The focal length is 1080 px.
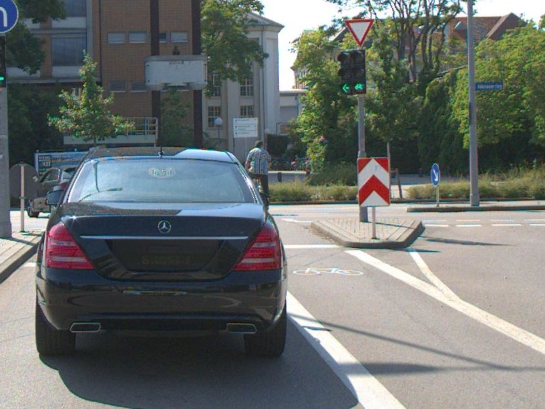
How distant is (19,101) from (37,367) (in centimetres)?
5180

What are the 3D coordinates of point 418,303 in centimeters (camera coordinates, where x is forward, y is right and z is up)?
(1109, 145, -94)

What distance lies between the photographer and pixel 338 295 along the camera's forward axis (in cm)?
1169

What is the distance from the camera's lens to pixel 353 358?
821 cm

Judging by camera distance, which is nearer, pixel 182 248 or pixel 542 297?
pixel 182 248

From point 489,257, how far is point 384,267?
6.76 ft

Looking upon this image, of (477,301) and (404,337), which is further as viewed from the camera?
(477,301)

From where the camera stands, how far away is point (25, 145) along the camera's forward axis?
61.6 metres

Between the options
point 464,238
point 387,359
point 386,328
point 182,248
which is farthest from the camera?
point 464,238

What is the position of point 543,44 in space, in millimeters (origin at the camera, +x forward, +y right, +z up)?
(48437, 11836, 6711)

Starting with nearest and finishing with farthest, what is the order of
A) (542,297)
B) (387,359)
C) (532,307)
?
1. (387,359)
2. (532,307)
3. (542,297)

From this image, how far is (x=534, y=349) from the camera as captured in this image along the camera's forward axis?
8.76 metres

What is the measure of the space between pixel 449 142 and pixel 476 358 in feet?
185

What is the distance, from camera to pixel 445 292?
1205 centimetres

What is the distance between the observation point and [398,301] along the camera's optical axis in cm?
1135

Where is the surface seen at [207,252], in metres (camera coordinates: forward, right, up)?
(7.11, -0.43, -0.30)

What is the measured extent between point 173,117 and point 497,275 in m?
55.3

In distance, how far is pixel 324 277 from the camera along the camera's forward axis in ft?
43.5

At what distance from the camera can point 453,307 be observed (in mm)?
10934

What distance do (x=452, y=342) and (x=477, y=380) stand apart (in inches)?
56.3

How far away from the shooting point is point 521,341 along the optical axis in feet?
29.8

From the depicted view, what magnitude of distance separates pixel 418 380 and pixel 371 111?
36.7 metres

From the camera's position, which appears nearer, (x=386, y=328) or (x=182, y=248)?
(x=182, y=248)
